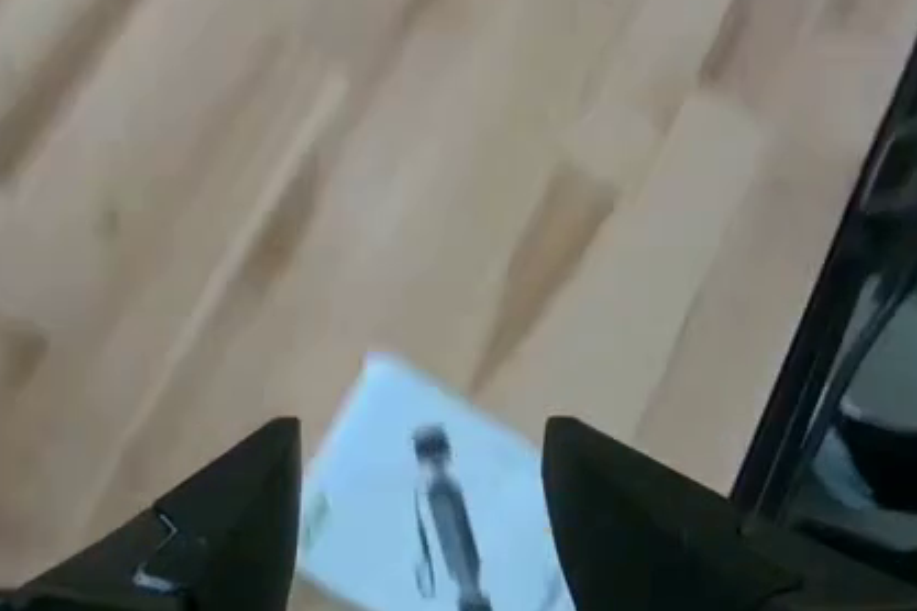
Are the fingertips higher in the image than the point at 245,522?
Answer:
yes
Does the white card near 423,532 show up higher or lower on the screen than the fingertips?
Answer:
lower
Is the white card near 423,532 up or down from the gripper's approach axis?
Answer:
down
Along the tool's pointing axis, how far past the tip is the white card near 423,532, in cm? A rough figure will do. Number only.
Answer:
14
